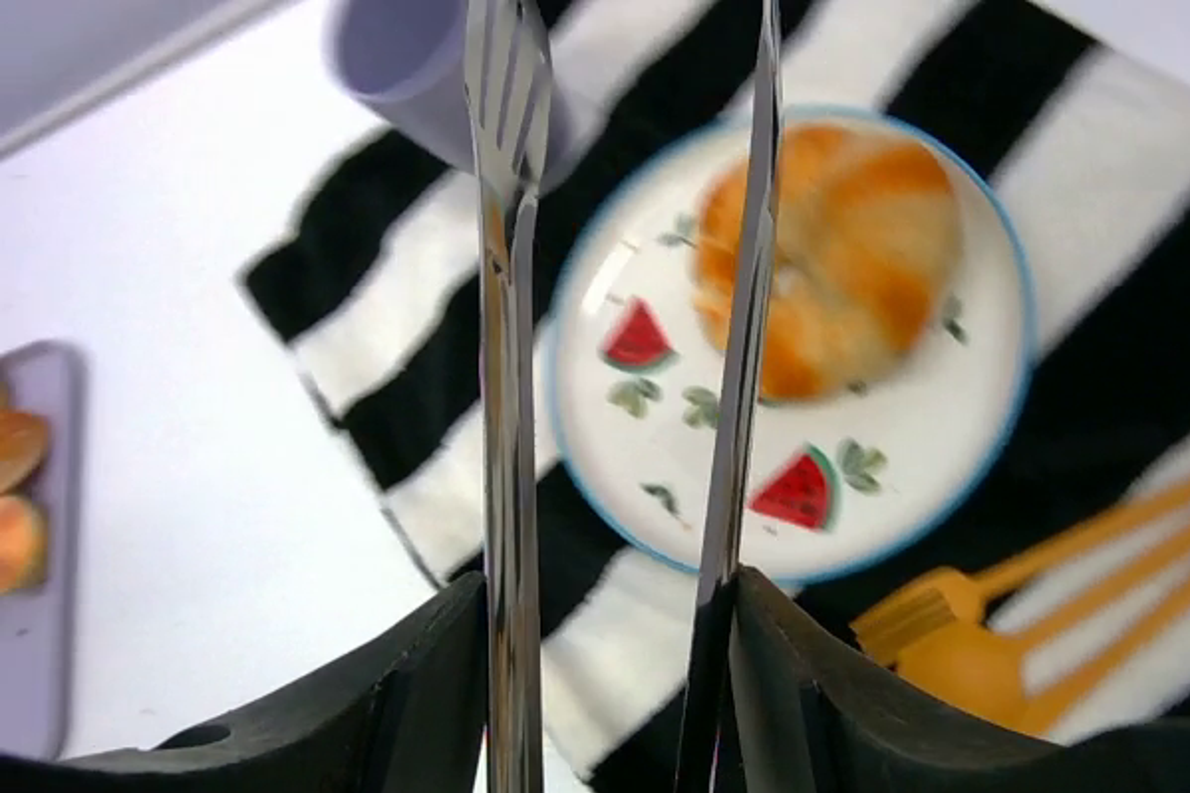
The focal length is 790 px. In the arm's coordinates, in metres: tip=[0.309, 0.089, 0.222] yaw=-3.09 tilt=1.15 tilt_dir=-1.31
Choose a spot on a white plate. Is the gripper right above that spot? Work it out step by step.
White plate: at (928, 428)
Going straight down, the gripper lands at: (823, 624)
Gap right in the picture ≈ 0.046 m
Gap up in the picture ≈ 0.073 m
Picture right, in the arm's axes = (cos(yaw), sin(yaw)) = (cos(-3.09), sin(-3.09)) = (-0.999, -0.052)
Picture up, in the arm's axes = (-sin(yaw), cos(yaw)) = (0.052, -0.999)
Move = gap right · picture right + gap up · picture up = 0.046 · (-0.999, -0.052) + 0.073 · (0.052, -0.999) = (-0.042, -0.075) m
Goal = tip + move = (0.309, 0.089) + (-0.042, -0.075) = (0.267, 0.014) m
Distance to move = √((-0.042)² + (-0.075)²) = 0.086 m
Lined up (within 0.02 m)? 0.086 ≥ 0.02, so no
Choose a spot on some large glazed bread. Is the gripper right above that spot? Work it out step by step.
Large glazed bread: at (867, 207)
Going straight down, the gripper lands at: (823, 624)
Gap right in the picture ≈ 0.036 m
Gap up in the picture ≈ 0.145 m
Picture right, in the arm's axes = (cos(yaw), sin(yaw)) = (cos(-3.09), sin(-3.09)) = (-0.999, -0.052)
Picture up, in the arm's axes = (-sin(yaw), cos(yaw)) = (0.052, -0.999)
Move = gap right · picture right + gap up · picture up = 0.036 · (-0.999, -0.052) + 0.145 · (0.052, -0.999) = (-0.028, -0.147) m
Goal = tip + move = (0.309, 0.089) + (-0.028, -0.147) = (0.281, -0.058) m
Distance to move = √((-0.028)² + (-0.147)²) = 0.150 m
Lined up (within 0.02 m)? 0.150 ≥ 0.02, so no
